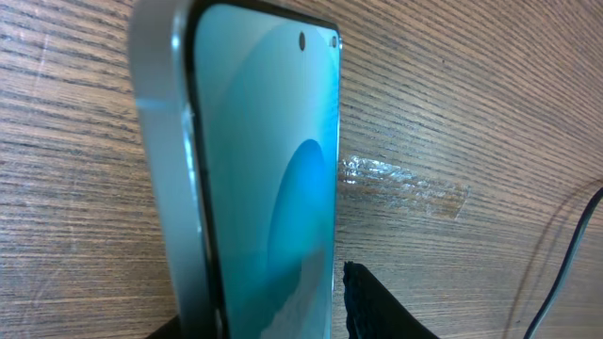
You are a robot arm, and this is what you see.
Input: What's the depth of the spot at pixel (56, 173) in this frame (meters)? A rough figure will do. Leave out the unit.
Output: 0.08
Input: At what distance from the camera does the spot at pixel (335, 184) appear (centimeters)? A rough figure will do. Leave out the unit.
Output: 11
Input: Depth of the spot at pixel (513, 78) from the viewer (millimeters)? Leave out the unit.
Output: 133
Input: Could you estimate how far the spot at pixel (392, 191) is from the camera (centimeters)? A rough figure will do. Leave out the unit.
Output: 12
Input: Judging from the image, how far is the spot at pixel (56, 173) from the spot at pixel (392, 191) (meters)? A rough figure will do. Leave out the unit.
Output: 0.11
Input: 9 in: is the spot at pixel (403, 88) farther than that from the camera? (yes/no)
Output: no
